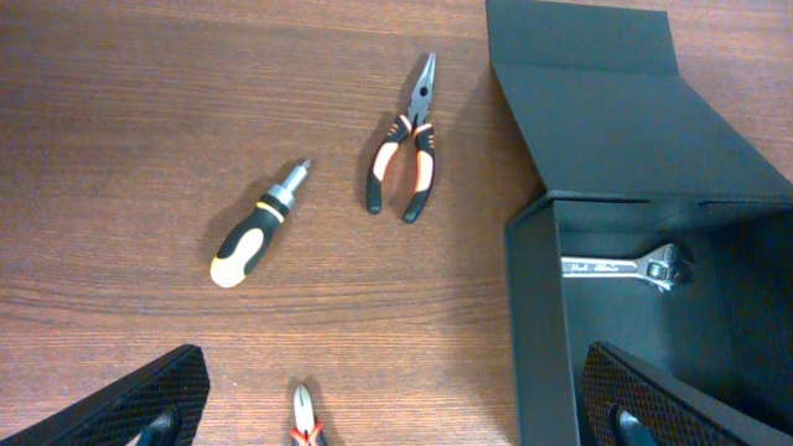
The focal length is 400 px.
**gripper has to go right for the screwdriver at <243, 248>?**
no

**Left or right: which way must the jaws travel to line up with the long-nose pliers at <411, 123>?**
right

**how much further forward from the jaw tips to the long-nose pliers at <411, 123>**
~0.28 m

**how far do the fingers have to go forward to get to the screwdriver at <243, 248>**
~0.18 m

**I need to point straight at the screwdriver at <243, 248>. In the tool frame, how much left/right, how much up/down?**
left 0.11 m; down 0.07 m

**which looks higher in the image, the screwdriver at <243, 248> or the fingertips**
the screwdriver at <243, 248>

